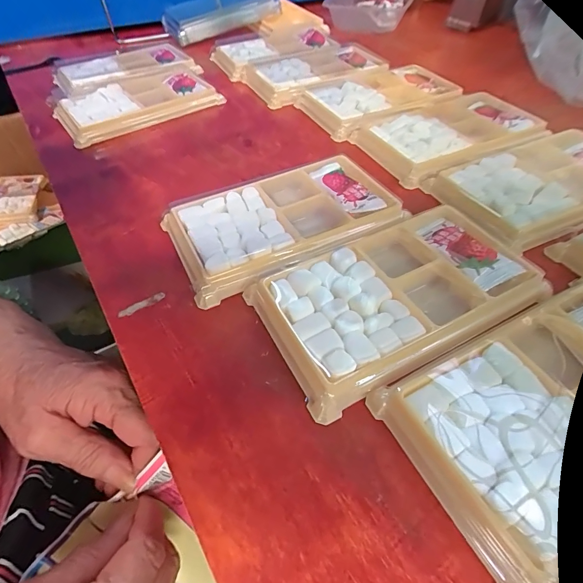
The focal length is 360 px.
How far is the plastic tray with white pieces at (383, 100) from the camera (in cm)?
33.2
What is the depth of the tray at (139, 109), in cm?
33.7
